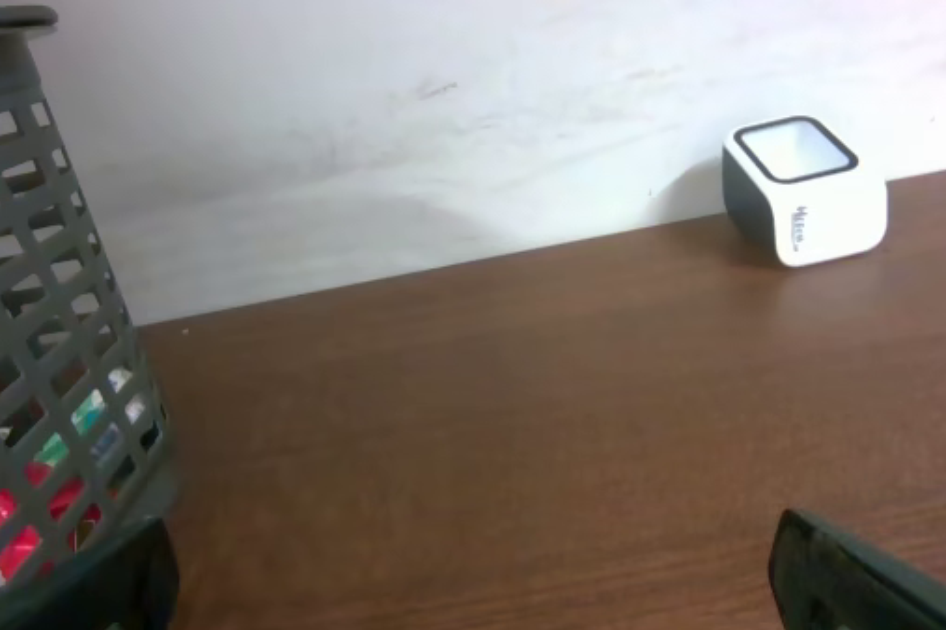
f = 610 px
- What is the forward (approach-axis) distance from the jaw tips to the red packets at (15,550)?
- about 129 millimeters
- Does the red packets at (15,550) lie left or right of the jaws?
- left
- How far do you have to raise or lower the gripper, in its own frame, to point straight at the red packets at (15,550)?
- 136 millimeters down
